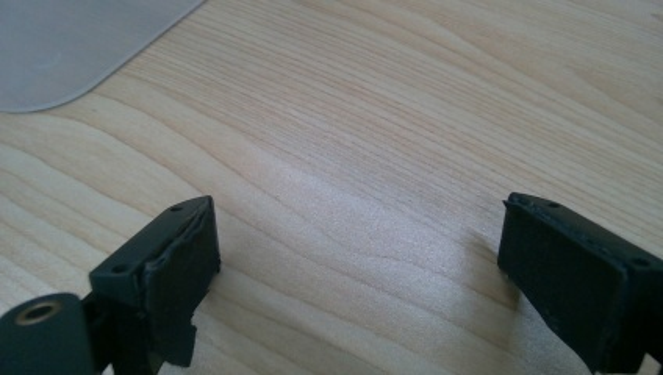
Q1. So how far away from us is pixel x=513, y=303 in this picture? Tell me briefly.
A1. Around 94 millimeters.

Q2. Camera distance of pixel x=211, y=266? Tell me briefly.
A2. I'd estimate 87 millimeters.

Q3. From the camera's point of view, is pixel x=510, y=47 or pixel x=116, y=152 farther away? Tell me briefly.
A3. The more distant is pixel x=510, y=47.

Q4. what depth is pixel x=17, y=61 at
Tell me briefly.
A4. It's 139 millimeters away.

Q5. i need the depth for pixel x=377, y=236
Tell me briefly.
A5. Looks like 103 millimeters.

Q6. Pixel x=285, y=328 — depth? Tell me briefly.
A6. Pixel x=285, y=328 sits about 91 millimeters away.

